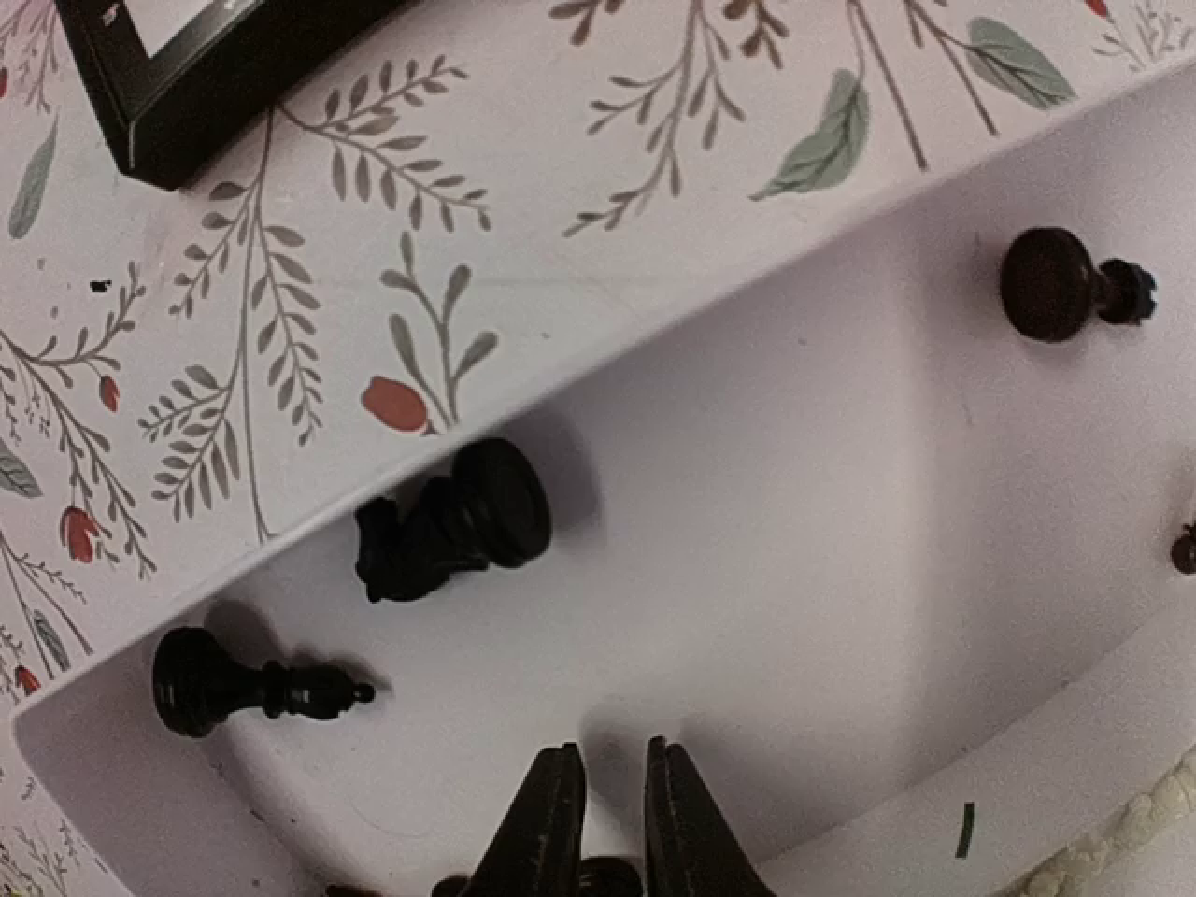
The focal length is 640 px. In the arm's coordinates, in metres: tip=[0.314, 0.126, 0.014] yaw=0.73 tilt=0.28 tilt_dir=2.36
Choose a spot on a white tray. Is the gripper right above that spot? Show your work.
White tray: at (862, 518)
Where the gripper would land: (609, 745)
Gap right in the image ≈ 0.040 m
Gap up in the image ≈ 0.040 m
Image right, in the arm's axes = (cos(yaw), sin(yaw)) = (cos(0.73), sin(0.73)) = (0.745, 0.667)
Image up, in the arm's axes = (-sin(yaw), cos(yaw)) = (-0.667, 0.745)
Move = gap right × image right + gap up × image up = 0.040 × (0.745, 0.667) + 0.040 × (-0.667, 0.745) = (0.003, 0.056) m
Target = tip + move = (0.314, 0.126) + (0.003, 0.056) = (0.317, 0.182) m
Distance to move = √(0.003² + 0.056²) = 0.056 m
Lined up (within 0.02 m)? 0.056 ≥ 0.02, so no
